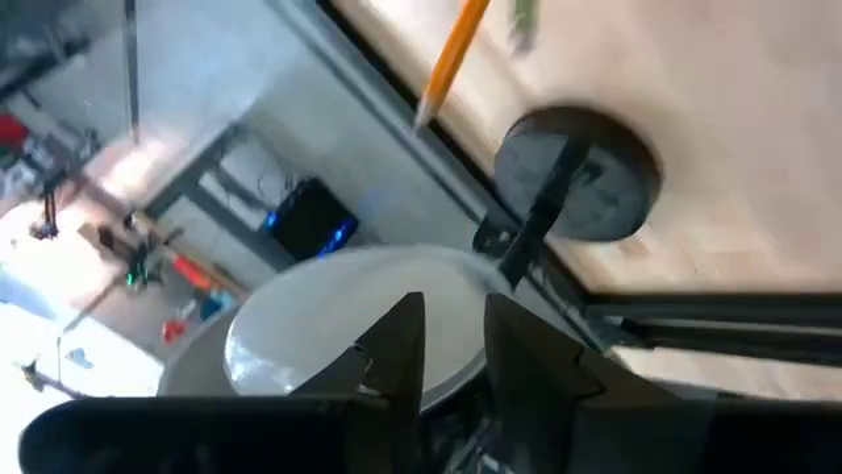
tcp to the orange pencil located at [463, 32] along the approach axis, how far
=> Moving straight along its axis, the tool tip reaches the level of the orange pencil located at [463, 32] after 5.8 cm.
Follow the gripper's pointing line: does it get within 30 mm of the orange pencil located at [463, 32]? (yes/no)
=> no
